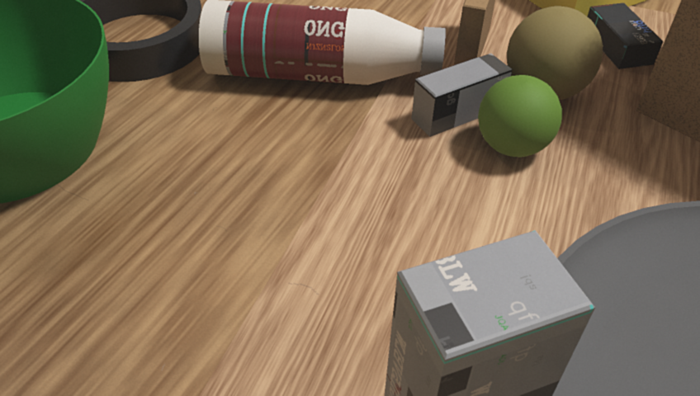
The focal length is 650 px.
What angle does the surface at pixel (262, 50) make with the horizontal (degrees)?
72°.

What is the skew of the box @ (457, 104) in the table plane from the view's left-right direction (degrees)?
30°.

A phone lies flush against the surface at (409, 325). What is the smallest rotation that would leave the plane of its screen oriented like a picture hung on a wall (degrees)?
0°.

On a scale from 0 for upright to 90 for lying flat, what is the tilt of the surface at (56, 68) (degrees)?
23°.

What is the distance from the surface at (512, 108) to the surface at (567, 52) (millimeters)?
60 mm.

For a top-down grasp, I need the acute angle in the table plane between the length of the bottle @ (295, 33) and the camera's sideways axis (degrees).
6°.

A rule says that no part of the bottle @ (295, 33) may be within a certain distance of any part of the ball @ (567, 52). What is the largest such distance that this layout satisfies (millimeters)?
40 mm.

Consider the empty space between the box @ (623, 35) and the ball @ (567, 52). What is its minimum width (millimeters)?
34 mm.

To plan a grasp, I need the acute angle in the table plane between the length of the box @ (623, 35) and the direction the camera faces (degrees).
13°.

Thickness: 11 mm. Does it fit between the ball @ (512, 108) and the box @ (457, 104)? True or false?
False.

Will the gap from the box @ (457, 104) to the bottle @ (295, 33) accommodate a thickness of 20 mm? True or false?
False.

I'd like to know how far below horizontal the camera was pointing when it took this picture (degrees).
46°.

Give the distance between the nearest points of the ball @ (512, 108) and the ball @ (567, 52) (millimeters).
12 mm.

